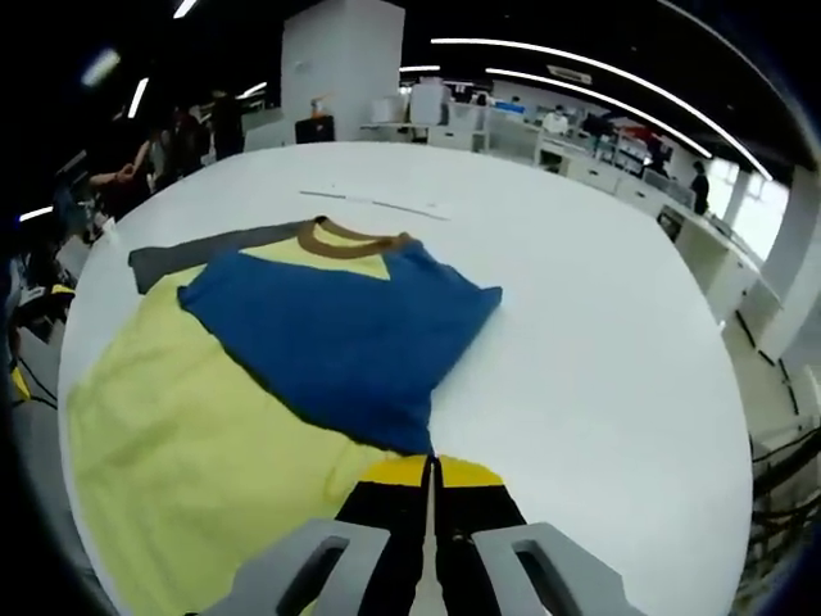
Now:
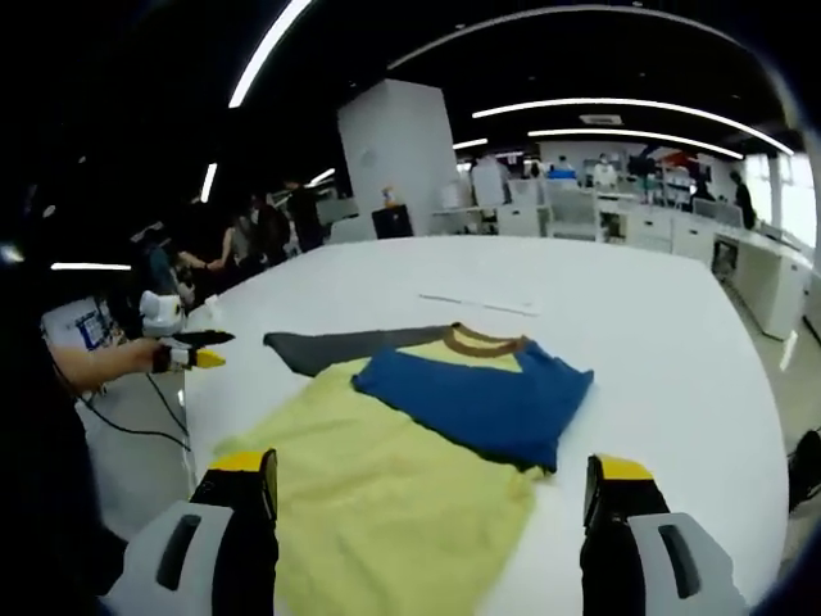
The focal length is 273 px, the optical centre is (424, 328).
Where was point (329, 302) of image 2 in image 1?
[207, 206]
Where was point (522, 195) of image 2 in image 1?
[461, 119]
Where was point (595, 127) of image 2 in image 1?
[560, 80]
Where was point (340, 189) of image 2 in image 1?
[268, 100]
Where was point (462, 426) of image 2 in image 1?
[276, 364]
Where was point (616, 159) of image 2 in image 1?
[572, 113]
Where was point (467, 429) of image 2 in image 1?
[282, 369]
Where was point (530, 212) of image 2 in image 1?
[465, 136]
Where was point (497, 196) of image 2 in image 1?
[432, 117]
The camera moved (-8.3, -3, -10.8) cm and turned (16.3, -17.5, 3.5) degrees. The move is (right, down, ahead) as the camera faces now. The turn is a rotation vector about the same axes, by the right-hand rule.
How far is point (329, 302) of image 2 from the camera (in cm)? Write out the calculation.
In image 1: (207, 206)
Lens distortion: too large to triangulate
Depth by eye ≈ 72.7 cm
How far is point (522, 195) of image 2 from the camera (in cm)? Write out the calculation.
In image 1: (461, 119)
Lens distortion: too large to triangulate
Depth by eye ≈ 212.0 cm
